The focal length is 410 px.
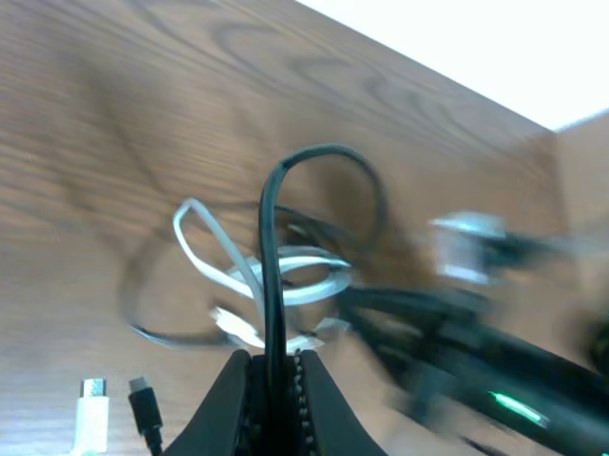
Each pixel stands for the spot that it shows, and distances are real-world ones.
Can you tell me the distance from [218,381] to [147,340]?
302mm

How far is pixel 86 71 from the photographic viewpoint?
1.184 feet

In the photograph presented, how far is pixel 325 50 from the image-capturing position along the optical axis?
55.9cm

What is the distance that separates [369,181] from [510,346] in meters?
0.317

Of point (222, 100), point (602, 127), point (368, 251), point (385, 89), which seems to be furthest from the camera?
point (602, 127)

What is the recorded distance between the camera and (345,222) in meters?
0.513

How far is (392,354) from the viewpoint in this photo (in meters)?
0.298

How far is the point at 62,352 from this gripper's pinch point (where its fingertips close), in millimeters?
283

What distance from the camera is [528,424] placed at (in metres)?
0.254

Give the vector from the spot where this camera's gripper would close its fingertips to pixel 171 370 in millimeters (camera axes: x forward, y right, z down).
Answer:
(255, -108, 90)

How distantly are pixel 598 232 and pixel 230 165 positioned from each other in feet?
2.553

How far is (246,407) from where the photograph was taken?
0.073 meters

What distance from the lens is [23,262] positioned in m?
0.301

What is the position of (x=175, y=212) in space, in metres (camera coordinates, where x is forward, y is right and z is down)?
(0.383, -0.122, -0.015)

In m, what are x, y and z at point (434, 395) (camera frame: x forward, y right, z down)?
(0.264, 0.081, 0.106)

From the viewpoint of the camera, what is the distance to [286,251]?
44.8cm

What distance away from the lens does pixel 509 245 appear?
25.9cm

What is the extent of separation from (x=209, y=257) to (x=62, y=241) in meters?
0.129

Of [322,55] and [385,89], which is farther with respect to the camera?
[385,89]

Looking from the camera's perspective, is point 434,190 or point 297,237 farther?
point 434,190

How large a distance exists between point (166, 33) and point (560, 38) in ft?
1.947

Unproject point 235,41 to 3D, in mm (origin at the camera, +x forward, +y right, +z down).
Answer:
(471, -81, -217)

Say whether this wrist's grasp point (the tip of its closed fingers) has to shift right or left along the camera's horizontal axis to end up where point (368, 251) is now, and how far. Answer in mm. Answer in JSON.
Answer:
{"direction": "right", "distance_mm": 87}

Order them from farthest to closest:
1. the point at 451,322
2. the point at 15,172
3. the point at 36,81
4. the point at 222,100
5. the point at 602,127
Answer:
the point at 602,127, the point at 222,100, the point at 36,81, the point at 15,172, the point at 451,322

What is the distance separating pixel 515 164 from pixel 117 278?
74.8cm

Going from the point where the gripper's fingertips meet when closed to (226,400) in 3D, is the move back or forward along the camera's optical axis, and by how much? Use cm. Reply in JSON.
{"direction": "back", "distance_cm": 2.7}

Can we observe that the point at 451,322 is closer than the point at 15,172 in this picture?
Yes
